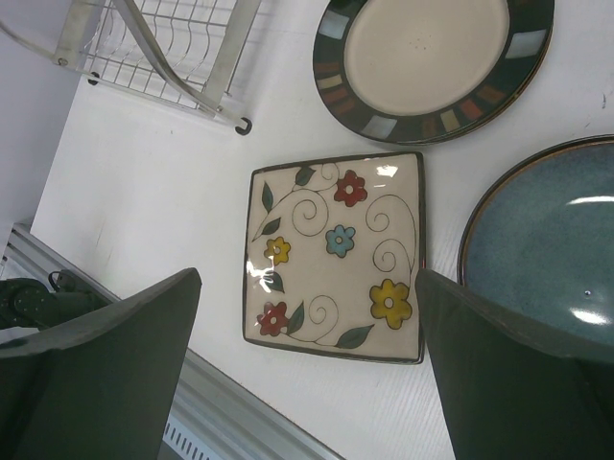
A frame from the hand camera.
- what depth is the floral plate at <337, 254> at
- It's roughly 418 mm from the lens.
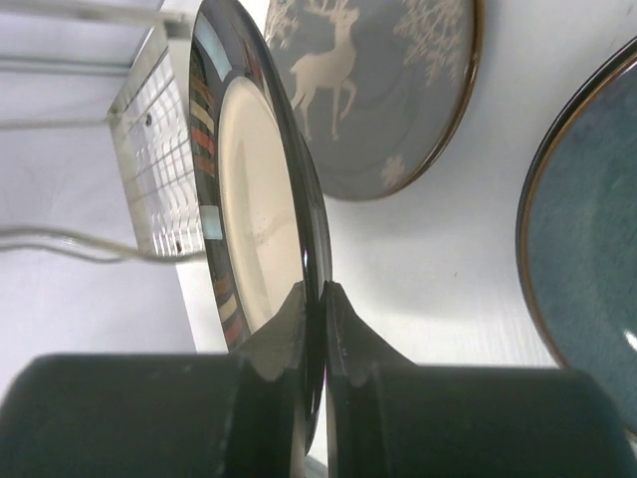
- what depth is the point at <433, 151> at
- It's roughly 250 mm from the lens.
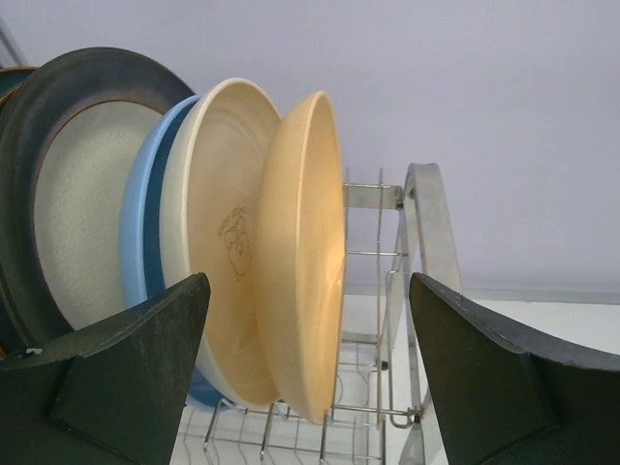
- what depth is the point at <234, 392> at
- It's roughly 180 mm from the lens.
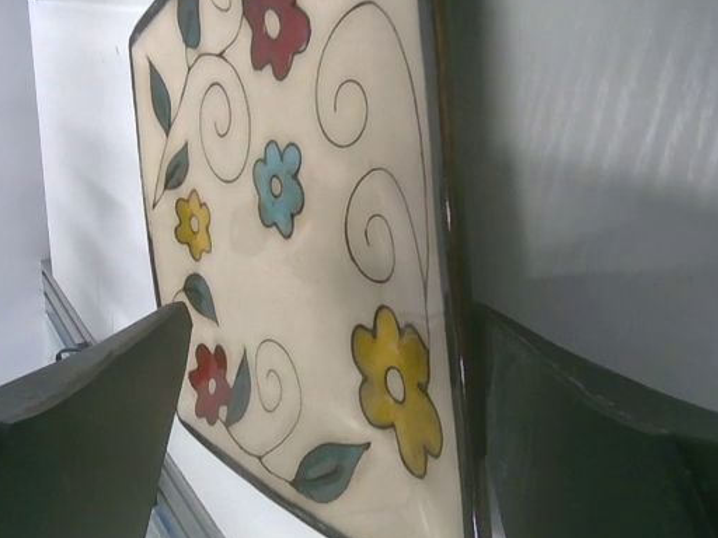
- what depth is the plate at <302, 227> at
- It's roughly 189 mm from the lens.
